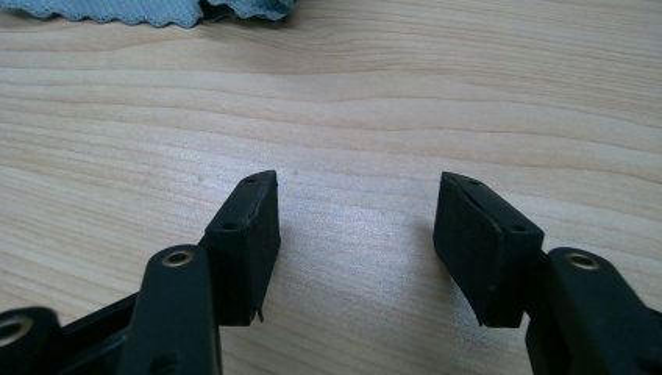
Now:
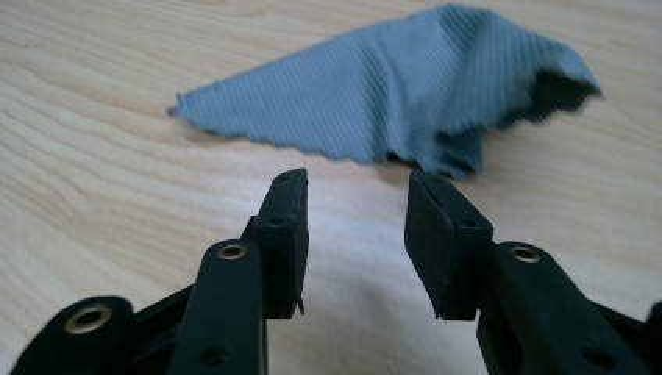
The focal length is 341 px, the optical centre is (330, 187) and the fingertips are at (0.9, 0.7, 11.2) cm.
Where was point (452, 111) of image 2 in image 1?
out of view
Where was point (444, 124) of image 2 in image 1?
out of view
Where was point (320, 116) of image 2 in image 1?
out of view
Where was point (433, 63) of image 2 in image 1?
out of view
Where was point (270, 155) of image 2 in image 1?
[91, 30]
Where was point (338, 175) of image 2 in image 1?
[161, 40]
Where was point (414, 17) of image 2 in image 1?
out of view
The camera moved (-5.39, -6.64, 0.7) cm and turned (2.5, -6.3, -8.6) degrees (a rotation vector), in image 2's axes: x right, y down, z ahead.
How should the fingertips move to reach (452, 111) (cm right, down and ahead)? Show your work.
Match in image 1: out of view, so can't triangulate
Estimated depth ≈ 16.6 cm
Right of the camera = (x - centre x) * depth / focal length = (452 - 330) * 16.6 / 341 = 5.9 cm
Down from the camera = (y - centre y) * depth / focal length = (111 - 187) * 16.6 / 341 = -3.7 cm
Offset = (right, down, depth) - fingertips = (5.9, -3.7, 16.6) - (0.9, 0.7, 11.2) = (5.0, -4.4, 5.4) cm
Between the fingers? no
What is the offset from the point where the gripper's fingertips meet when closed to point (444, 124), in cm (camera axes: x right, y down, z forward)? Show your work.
Match in image 1: out of view, so can't triangulate
Estimated depth ≈ 16.6 cm
Right of the camera = (x - centre x) * depth / focal length = (444 - 330) * 16.6 / 341 = 5.5 cm
Down from the camera = (y - centre y) * depth / focal length = (124 - 187) * 16.6 / 341 = -3.1 cm
Offset = (right, down, depth) - fingertips = (5.5, -3.1, 16.6) - (0.9, 0.7, 11.2) = (4.6, -3.8, 5.4) cm
Between the fingers? no
